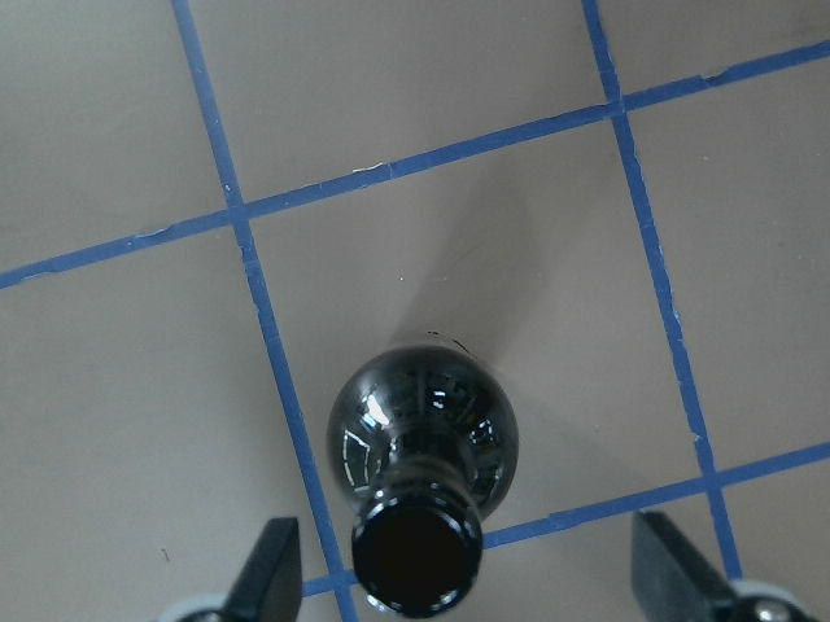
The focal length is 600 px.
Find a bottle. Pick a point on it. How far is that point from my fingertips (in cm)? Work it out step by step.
Where the fingertips would meet: at (463, 532), depth ≈ 16.0 cm
Bottle: at (422, 424), depth ≈ 19.0 cm
Forward = object depth - fingertip depth = 19.0 - 16.0 = 3.0 cm
Right of the fingertips ≈ -1.1 cm
Down from the fingertips ≈ -2.3 cm
Straight-line distance = √(forward² + right² + down²) = √(3.0² + (-1.1)² + (-2.3)²) = 3.9 cm
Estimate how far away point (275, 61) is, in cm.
36.6
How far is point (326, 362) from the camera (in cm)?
37.3
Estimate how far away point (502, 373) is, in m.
0.371
